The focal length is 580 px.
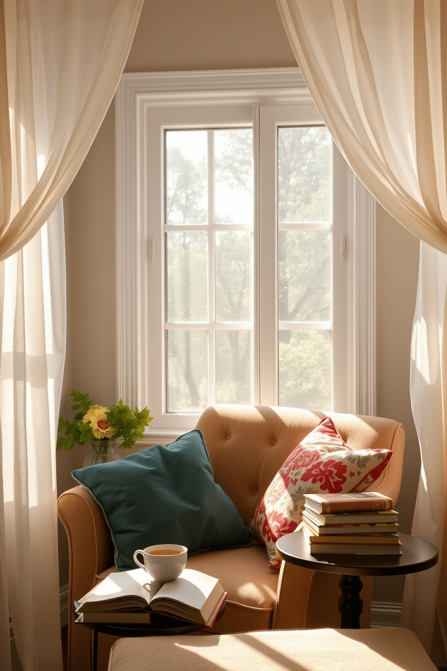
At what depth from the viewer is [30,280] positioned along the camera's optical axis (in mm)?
2086

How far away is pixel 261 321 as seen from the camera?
104 inches

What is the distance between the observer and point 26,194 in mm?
2000

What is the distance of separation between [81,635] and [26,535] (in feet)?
1.26

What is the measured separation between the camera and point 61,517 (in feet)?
6.04

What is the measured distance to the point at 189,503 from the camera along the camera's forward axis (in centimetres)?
194

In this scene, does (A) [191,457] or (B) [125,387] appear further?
(B) [125,387]

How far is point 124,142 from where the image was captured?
2670mm

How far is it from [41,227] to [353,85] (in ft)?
3.91

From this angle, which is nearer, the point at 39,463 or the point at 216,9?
the point at 39,463

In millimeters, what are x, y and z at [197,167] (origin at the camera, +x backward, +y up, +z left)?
(-2742, 799, 123)

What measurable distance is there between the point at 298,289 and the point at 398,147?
859 mm

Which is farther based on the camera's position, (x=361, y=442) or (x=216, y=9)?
(x=216, y=9)

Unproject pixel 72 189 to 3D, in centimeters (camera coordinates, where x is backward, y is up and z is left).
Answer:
(-274, 69, 72)

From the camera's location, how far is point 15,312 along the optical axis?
2.00m

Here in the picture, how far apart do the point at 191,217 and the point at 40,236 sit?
32.4 inches

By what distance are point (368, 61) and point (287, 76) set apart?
27.8 inches

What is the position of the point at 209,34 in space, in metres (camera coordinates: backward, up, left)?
(-2.62, 1.37, 0.06)

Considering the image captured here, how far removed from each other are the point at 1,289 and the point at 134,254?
0.81 m

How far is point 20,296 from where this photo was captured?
2.01 m

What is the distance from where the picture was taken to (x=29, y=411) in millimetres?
2074
